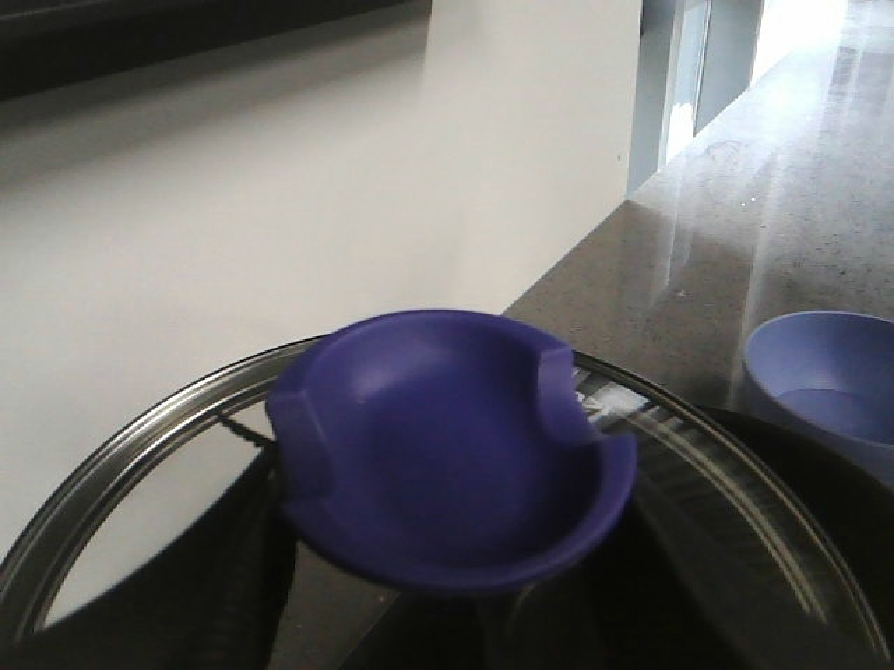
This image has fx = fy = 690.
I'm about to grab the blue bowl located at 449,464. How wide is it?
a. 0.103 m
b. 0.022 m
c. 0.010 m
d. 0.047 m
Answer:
d.
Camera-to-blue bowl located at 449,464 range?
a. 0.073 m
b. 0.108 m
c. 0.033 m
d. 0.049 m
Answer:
b.
